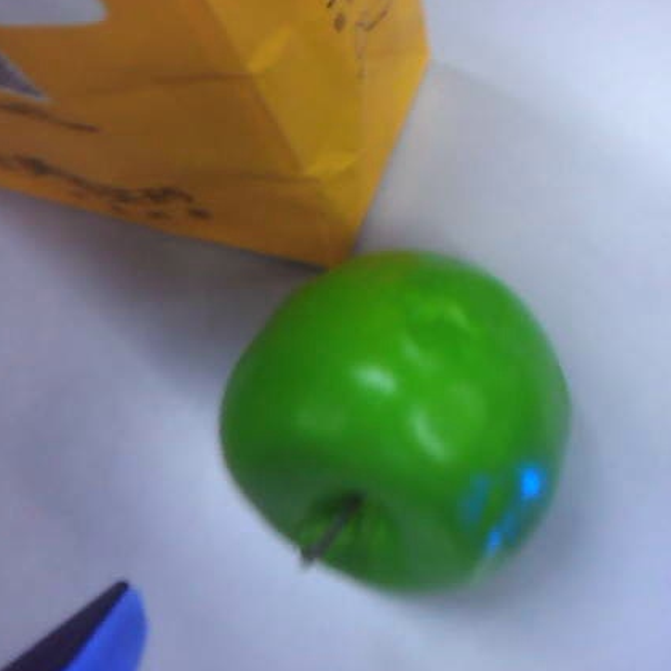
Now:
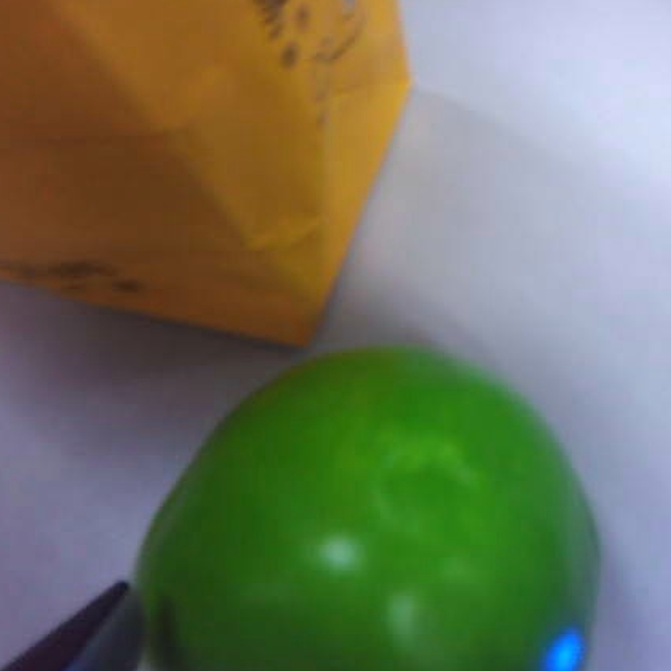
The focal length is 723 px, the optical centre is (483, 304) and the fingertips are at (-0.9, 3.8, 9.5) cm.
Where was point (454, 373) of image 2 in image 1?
[461, 265]
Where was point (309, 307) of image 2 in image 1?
[345, 231]
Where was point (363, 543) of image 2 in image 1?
[391, 370]
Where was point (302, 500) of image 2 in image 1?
[347, 341]
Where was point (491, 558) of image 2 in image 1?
[484, 384]
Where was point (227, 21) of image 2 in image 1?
out of view
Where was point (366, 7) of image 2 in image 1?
out of view
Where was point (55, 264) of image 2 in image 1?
[146, 190]
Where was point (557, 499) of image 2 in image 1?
[536, 358]
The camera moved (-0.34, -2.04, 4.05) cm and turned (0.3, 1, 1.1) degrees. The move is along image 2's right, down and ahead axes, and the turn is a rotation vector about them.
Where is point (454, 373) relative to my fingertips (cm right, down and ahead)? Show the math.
In image 1: (461, 265)
Lens distortion: small
With the camera's turn undone = (461, 265) rotated by (-0.3, -1, -1.1) degrees = (448, 269)
Parallax in y = 269 - 373 = -104 px
Pixels from centre = 269 - 304 = -35 px
Depth = (focal length * move down - pixels from centre * move ahead) / parallax = (723 * (-2.04) - (-35) * 4.05) / (-104) = (-1474.92 - (-141.75)) / (-104) = -1333.17 / (-104) = 12.8 cm
Right of the camera = (x - centre x) * depth / focal length = (454 - 483) * 12.8 / 723 = -0.5 cm
Down from the camera = (y - centre y) * depth / focal length = (373 - 304) * 12.8 / 723 = 1.2 cm
Offset = (right, down, depth) - fingertips = (-0.5, 1.2, 12.8) - (-0.9, 3.8, 9.5) = (0.4, -2.6, 3.3) cm
Would closing now pinch that exact spot? no
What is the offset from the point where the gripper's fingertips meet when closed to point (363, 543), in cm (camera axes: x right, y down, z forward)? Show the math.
In image 1: (391, 370)
Lens distortion: small
With the camera's turn undone = (391, 370) rotated by (-0.3, -1, -1.1) degrees = (379, 376)
Parallax in y = 376 - 543 = -167 px
Pixels from centre = 376 - 304 = 72 px
Depth = (focal length * move down - pixels from centre * move ahead) / parallax = (723 * (-2.04) - 72 * 4.05) / (-167) = (-1474.92 - 291.6) / (-167) = -1766.52 / (-167) = 10.6 cm
Right of the camera = (x - centre x) * depth / focal length = (363 - 483) * 10.6 / 723 = -1.8 cm
Down from the camera = (y - centre y) * depth / focal length = (543 - 304) * 10.6 / 723 = 3.5 cm
Offset = (right, down, depth) - fingertips = (-1.8, 3.5, 10.6) - (-0.9, 3.8, 9.5) = (-0.9, -0.3, 1.1) cm
Would closing now pinch that exact spot? maybe
